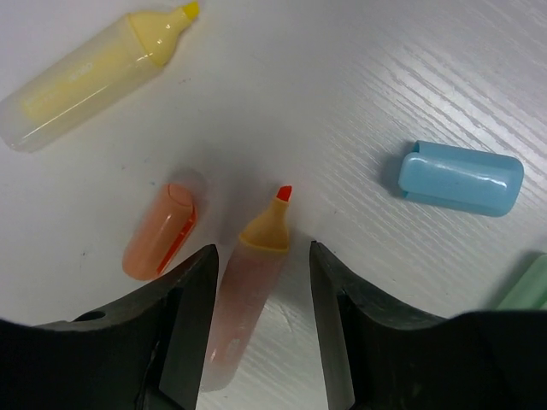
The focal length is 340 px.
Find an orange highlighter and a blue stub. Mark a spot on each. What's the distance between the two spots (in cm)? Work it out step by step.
Orange highlighter: at (255, 264), depth ≈ 13.9 cm
Blue stub: at (464, 179), depth ≈ 12.1 cm
Offset in the image plane ≈ 8.4 cm
Depth offset = 13.9 − 12.1 = 1.8 cm
Distance = √(offset in the image plane² + depth offset²) = √(8.4² + 1.8²) = 8.6 cm
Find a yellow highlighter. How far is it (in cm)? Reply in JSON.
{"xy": [132, 50], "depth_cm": 13.0}
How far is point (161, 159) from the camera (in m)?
0.150
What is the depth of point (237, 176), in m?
0.147
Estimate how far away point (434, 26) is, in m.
0.124
